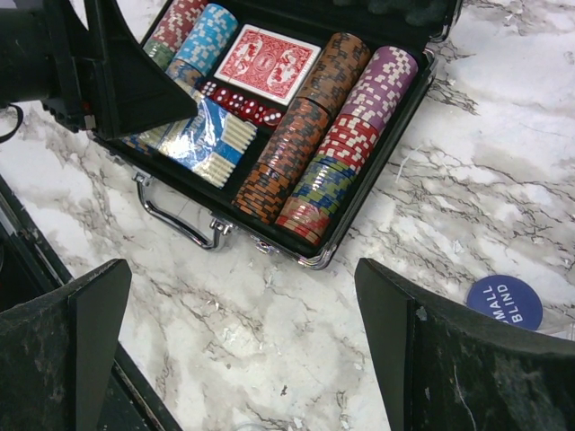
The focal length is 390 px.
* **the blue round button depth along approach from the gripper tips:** 5.7 centimeters
